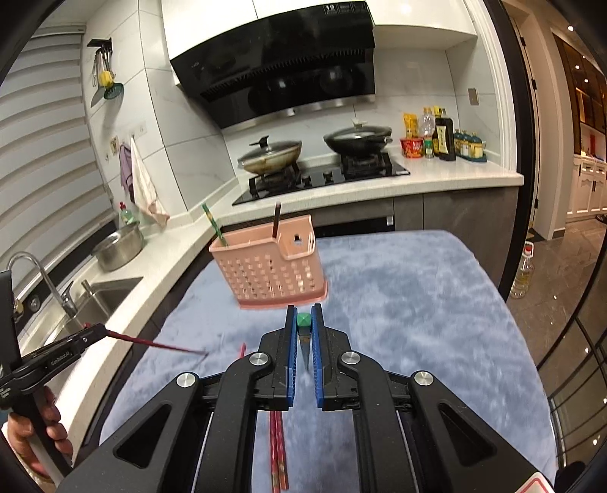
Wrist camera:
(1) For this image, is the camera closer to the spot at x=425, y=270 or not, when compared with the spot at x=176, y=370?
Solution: No
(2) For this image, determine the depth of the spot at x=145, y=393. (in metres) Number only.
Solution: 0.296
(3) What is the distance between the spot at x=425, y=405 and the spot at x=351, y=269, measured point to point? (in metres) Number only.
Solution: 0.440
